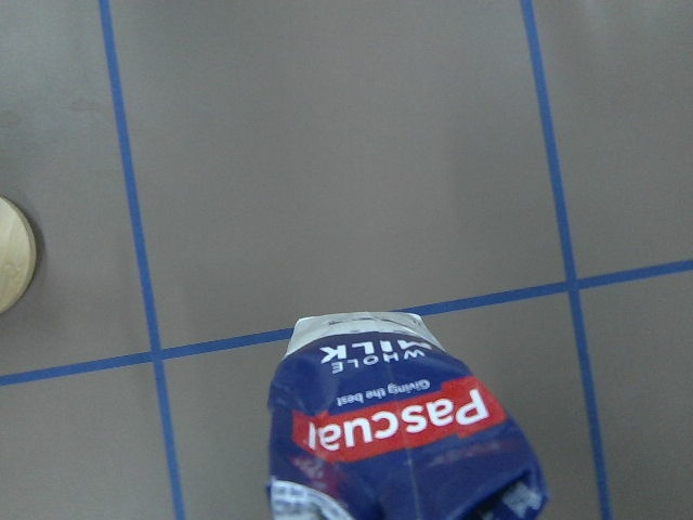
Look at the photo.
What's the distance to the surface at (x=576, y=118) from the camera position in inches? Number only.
18.6
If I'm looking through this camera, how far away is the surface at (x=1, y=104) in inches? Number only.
19.3
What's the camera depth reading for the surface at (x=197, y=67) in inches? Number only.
19.0
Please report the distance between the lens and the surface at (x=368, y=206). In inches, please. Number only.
18.8
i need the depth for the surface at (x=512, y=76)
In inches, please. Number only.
18.7
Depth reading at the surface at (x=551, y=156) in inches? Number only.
18.7
